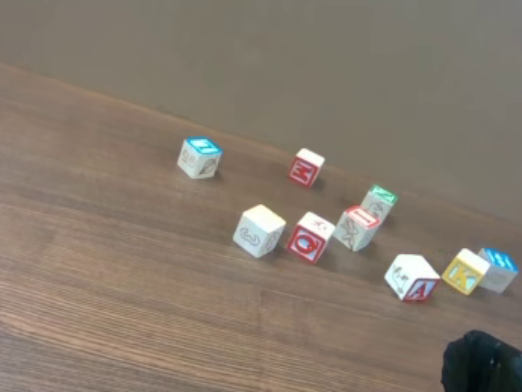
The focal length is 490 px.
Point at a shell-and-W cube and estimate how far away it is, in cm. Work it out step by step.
Pixel: (198, 159)
Opposite edges: (192, 178), (206, 138)
Size in the image = sqrt((206 - 192)^2 + (178 - 138)^2) = 42 px
Physical size ≈ 4.4 cm
Depth = focal length * physical size / size in the image = 490 * 4.4 / 42 = 51.3 cm
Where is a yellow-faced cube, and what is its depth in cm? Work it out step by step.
Pixel: (463, 273)
Opposite edges: (454, 287), (477, 256)
Size in the image = sqrt((477 - 454)^2 + (287 - 256)^2) = 39 px
Physical size ≈ 3.9 cm
Depth = focal length * physical size / size in the image = 490 * 3.9 / 39 = 49.0 cm
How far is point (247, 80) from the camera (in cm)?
60.2
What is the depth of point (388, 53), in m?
0.580
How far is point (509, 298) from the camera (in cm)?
50.2
